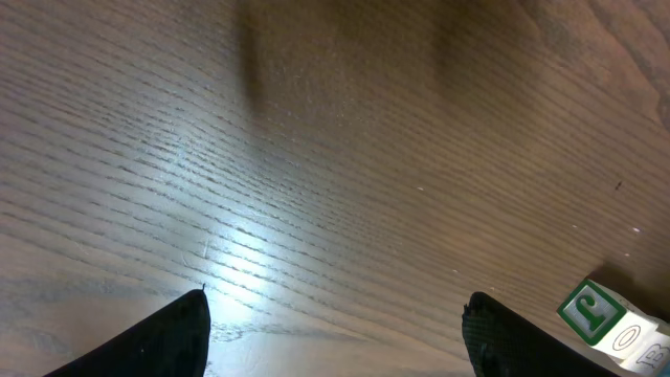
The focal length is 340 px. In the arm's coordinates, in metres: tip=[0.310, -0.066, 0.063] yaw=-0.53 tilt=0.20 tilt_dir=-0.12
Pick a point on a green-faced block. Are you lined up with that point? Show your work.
Green-faced block: pixel (601, 313)
Going straight down, the gripper lands at: (307, 203)
Error right in the image ≈ 0.166 m
Error up in the image ≈ -0.070 m
Image right, in the arm's axes = (cos(yaw), sin(yaw)) = (cos(-0.53), sin(-0.53)) = (0.863, -0.506)
Image up, in the arm's axes = (-sin(yaw), cos(yaw)) = (0.506, 0.863)
Move = error right × image right + error up × image up = 0.166 × (0.863, -0.506) + (-0.070) × (0.506, 0.863) = (0.108, -0.144) m
Goal = tip + move = (0.310, -0.066) + (0.108, -0.144) = (0.418, -0.210) m
Length of the move = √(0.108² + (-0.144)²) = 0.180 m
Lined up (within 0.02 m)? 0.180 ≥ 0.02, so no
